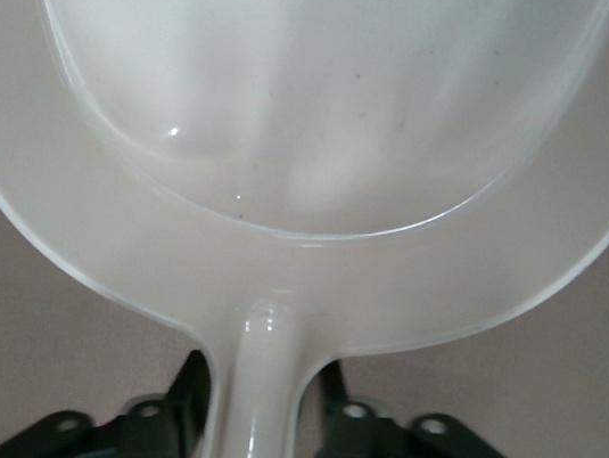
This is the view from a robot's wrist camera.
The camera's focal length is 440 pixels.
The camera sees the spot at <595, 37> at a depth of 16.3 centimetres.
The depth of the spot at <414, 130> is 17.8 centimetres.
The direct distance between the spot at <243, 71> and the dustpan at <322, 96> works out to 3.3 centimetres.
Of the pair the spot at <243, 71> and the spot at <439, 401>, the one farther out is the spot at <439, 401>.
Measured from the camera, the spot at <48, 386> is 22.2 centimetres away.
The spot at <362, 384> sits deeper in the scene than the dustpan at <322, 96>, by 4.2 centimetres.
